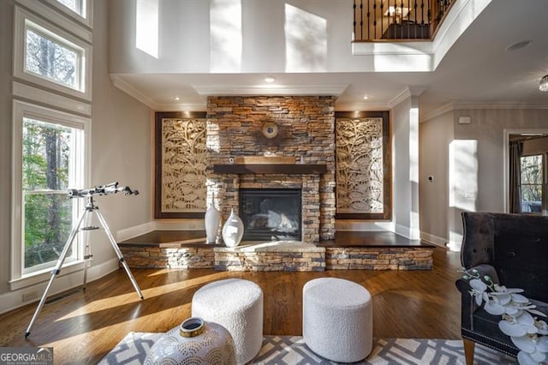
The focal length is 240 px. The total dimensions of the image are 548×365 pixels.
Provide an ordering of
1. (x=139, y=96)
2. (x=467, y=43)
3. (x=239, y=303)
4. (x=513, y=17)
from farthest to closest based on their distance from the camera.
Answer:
(x=139, y=96), (x=467, y=43), (x=513, y=17), (x=239, y=303)

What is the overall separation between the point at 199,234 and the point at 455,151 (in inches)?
190

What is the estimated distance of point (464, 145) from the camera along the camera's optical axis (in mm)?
4359

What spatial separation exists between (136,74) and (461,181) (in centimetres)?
561

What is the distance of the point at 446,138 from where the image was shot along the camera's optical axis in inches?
177

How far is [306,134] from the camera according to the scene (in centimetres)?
384

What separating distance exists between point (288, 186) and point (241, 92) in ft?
5.42

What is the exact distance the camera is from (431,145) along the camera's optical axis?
4.83 m

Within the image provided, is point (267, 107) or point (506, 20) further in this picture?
point (267, 107)

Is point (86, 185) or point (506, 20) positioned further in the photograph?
point (86, 185)

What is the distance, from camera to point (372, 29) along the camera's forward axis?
500 cm

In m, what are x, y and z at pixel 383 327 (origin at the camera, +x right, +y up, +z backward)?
(0.95, -1.27, -2.09)

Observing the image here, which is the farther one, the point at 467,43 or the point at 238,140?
the point at 238,140

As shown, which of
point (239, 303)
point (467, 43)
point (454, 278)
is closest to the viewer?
point (239, 303)

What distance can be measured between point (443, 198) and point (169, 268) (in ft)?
16.2

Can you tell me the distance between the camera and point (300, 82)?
3.57 meters

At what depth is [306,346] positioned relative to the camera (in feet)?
5.96

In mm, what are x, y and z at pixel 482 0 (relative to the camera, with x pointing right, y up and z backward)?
(1837, 1603, -2109)

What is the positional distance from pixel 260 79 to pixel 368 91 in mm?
1793

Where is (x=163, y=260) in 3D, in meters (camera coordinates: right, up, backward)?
(-1.63, -1.15, -3.53)

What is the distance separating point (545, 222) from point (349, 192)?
2.82 m

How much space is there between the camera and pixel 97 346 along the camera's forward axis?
1837mm

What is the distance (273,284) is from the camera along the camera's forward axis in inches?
116
